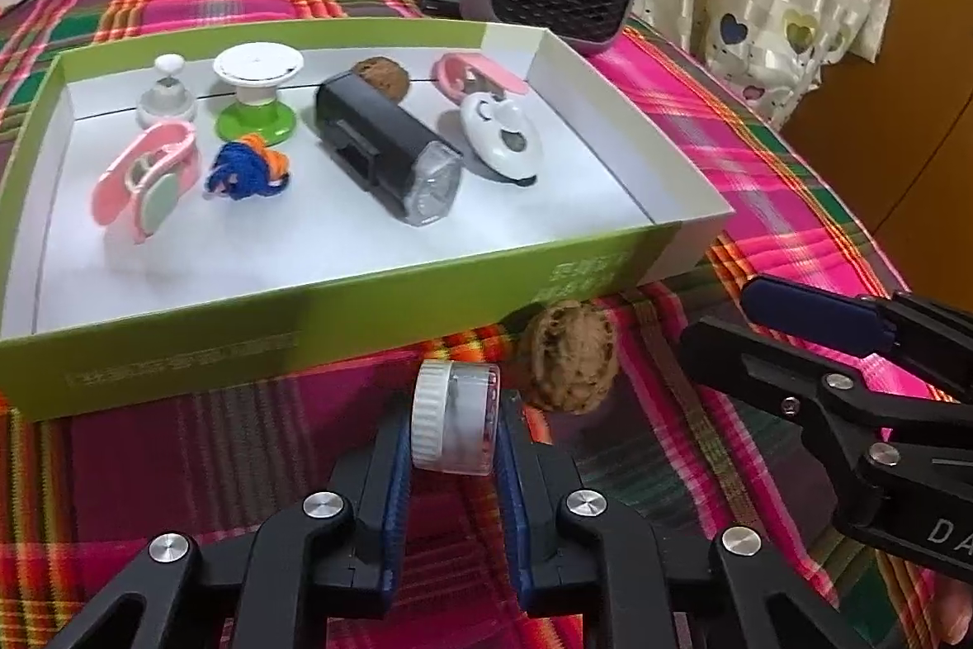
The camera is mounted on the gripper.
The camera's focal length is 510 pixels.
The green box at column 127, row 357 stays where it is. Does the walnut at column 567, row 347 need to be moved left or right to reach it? left
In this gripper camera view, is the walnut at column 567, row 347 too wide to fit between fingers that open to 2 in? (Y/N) N
